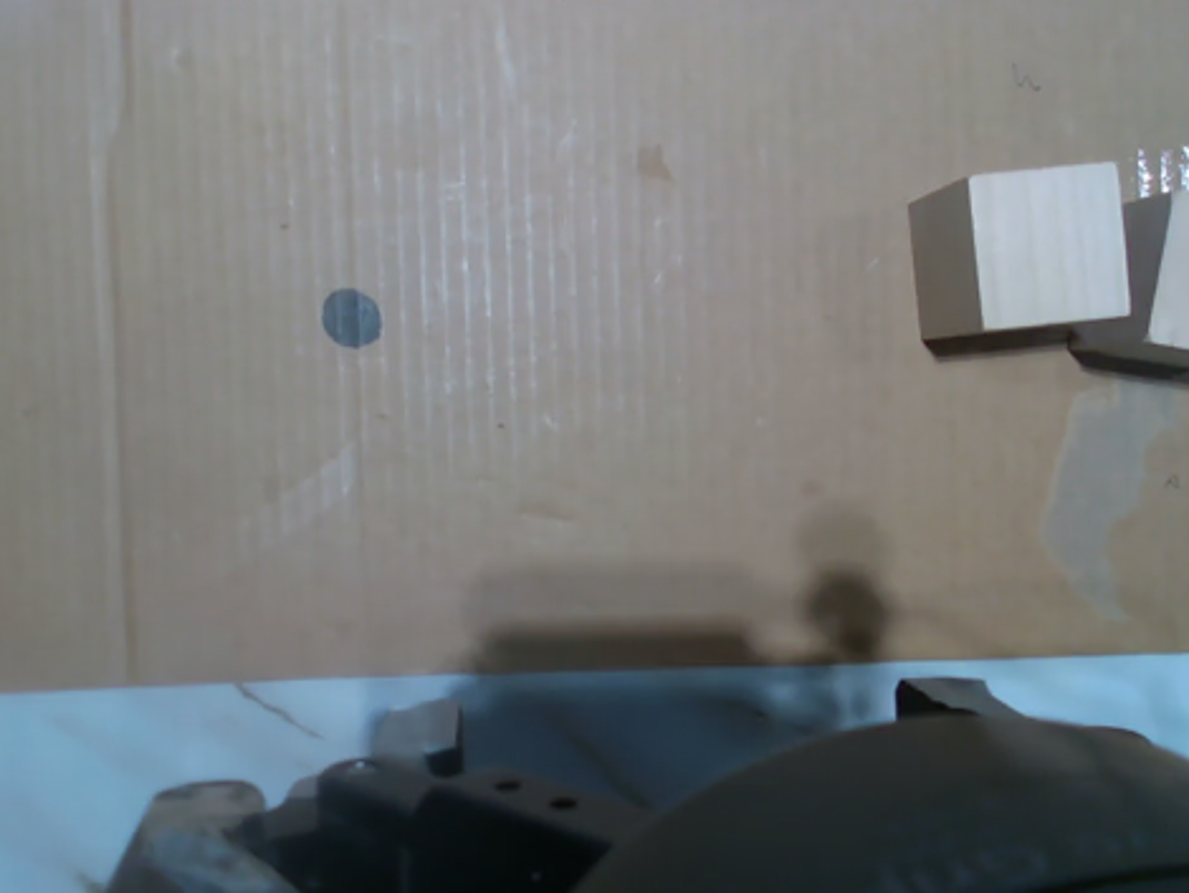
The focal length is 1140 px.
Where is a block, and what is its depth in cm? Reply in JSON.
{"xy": [1015, 231], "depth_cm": 36.8}
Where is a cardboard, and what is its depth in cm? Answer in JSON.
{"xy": [648, 461], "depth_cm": 42.1}
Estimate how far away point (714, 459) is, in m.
0.421
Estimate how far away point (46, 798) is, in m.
0.424
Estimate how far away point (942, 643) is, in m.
0.421
